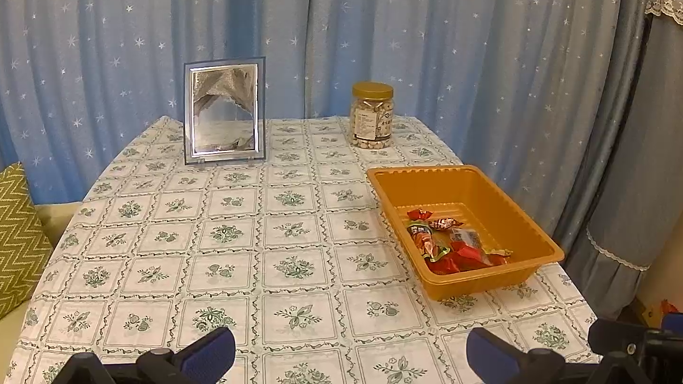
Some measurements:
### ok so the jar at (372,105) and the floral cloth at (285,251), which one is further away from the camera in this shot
the jar

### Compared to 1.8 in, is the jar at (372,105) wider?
yep

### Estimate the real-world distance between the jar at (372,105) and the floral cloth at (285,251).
approximately 0.416 m

